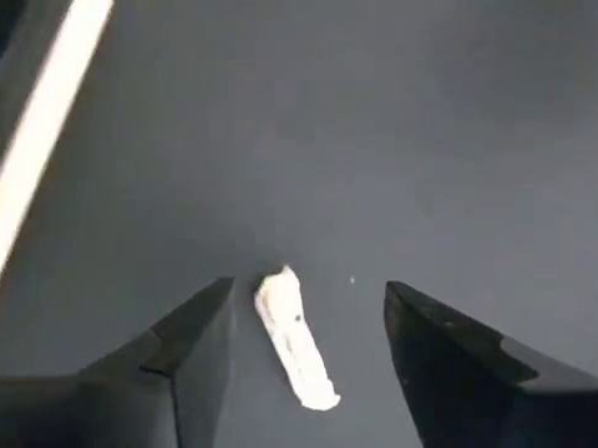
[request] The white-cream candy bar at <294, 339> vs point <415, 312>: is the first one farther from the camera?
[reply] yep
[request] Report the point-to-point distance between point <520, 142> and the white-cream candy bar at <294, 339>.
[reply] 18.0 cm
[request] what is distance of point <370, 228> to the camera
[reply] 22.9 cm
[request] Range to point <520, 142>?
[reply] 25.1 cm
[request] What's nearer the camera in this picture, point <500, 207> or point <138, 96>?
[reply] point <138, 96>
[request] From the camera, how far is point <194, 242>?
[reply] 20.8 cm
